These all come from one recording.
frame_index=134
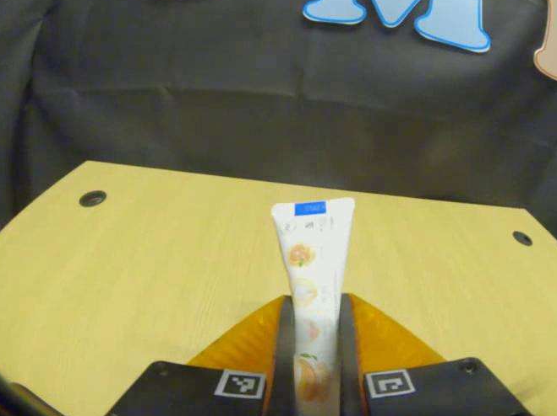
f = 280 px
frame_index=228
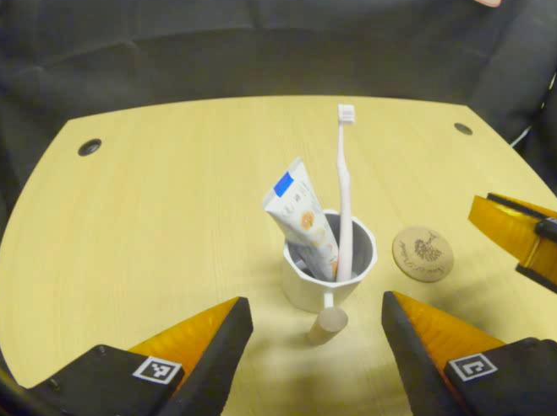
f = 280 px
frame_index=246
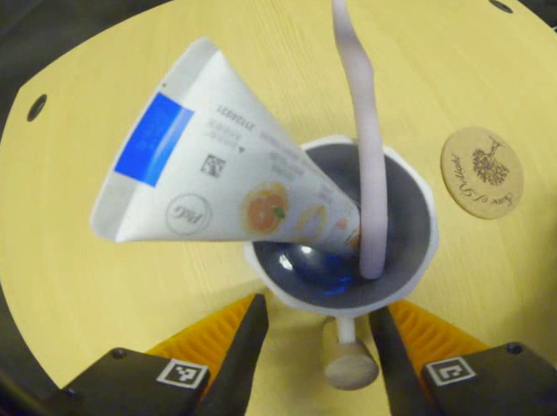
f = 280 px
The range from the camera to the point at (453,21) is twenty-three centimetres.
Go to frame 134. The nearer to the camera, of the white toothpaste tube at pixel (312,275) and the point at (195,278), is the white toothpaste tube at pixel (312,275).
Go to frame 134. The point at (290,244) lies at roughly thirteen centimetres from the camera.
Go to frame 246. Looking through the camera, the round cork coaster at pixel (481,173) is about nineteen centimetres away.
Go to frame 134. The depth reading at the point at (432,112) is forty-four centimetres.
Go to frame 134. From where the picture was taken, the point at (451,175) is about fifty-one centimetres away.
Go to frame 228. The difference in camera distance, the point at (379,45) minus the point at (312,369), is twenty-eight centimetres.
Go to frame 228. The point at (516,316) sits twenty-four centimetres from the camera.
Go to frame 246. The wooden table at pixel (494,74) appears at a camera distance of twenty-one centimetres.
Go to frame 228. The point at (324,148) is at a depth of forty-seven centimetres.
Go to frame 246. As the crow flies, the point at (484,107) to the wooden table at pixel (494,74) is eight centimetres.
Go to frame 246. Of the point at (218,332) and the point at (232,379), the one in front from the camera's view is the point at (232,379).
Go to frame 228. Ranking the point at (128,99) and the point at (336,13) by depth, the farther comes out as the point at (128,99).
